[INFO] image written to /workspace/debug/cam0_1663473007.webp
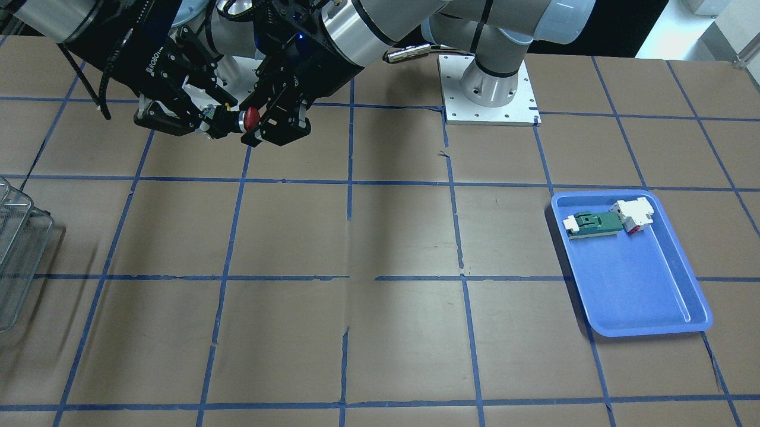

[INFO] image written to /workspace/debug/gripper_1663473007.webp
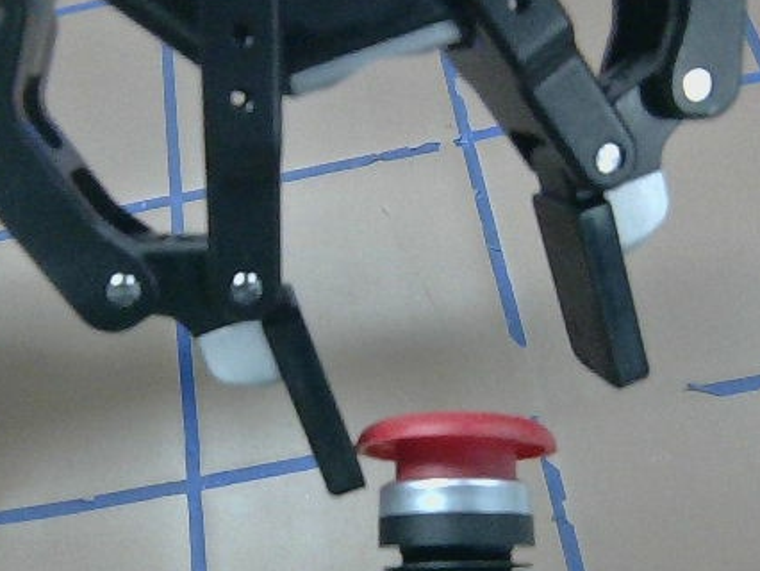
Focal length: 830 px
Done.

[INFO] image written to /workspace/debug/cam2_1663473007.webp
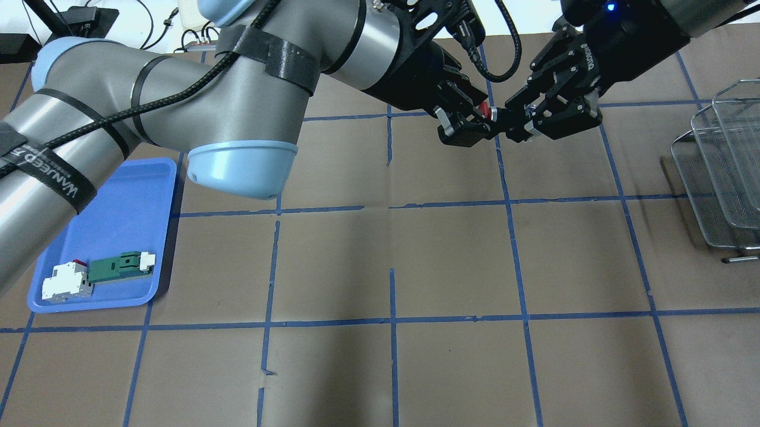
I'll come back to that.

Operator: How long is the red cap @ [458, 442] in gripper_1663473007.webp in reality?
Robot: Around 1.5 in.
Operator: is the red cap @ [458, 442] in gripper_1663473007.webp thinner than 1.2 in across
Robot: Yep.
